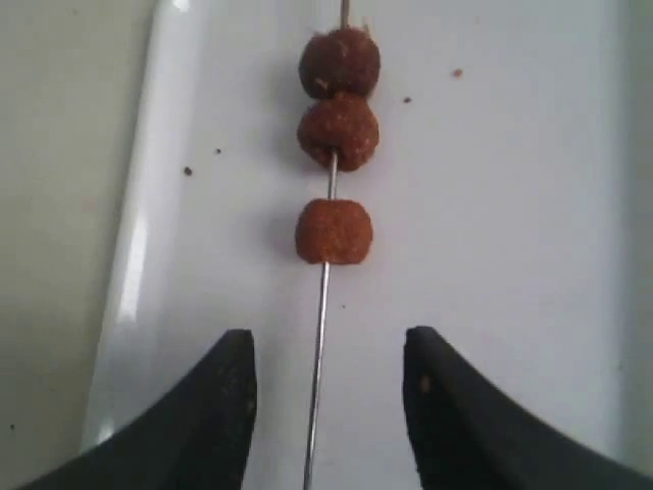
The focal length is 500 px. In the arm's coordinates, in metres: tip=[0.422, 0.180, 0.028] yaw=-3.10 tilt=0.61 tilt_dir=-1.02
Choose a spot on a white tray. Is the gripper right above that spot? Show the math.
White tray: pixel (495, 188)
Going straight down, the gripper lands at: (375, 352)
Gap right in the image ≈ 0.039 m
Gap up in the image ≈ 0.053 m
Image right, in the arm's axes = (cos(yaw), sin(yaw)) = (cos(-3.10), sin(-3.10)) = (-0.999, -0.042)
Image up, in the arm's axes = (-sin(yaw), cos(yaw)) = (0.042, -0.999)
Move = gap right × image right + gap up × image up = 0.039 × (-0.999, -0.042) + 0.053 × (0.042, -0.999) = (-0.037, -0.055) m
Target = tip + move = (0.422, 0.180) + (-0.037, -0.055) = (0.385, 0.125) m
Distance to move = √((-0.037)² + (-0.055)²) = 0.066 m
Lined up (within 0.02 m)? 0.066 ≥ 0.02, so no
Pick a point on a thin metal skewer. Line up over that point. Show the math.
Thin metal skewer: pixel (334, 160)
Going straight down, the gripper lands at: (375, 352)
Gap right in the image ≈ -0.010 m
Gap up in the image ≈ 0.061 m
Image right, in the arm's axes = (cos(yaw), sin(yaw)) = (cos(-3.10), sin(-3.10)) = (-0.999, -0.042)
Image up, in the arm's axes = (-sin(yaw), cos(yaw)) = (0.042, -0.999)
Move = gap right × image right + gap up × image up = -0.010 × (-0.999, -0.042) + 0.061 × (0.042, -0.999) = (0.013, -0.061) m
Target = tip + move = (0.422, 0.180) + (0.013, -0.061) = (0.435, 0.119) m
Distance to move = √(0.013² + (-0.061)²) = 0.062 m
Lined up to begin with (within 0.02 m)? 0.062 ≥ 0.02, so no
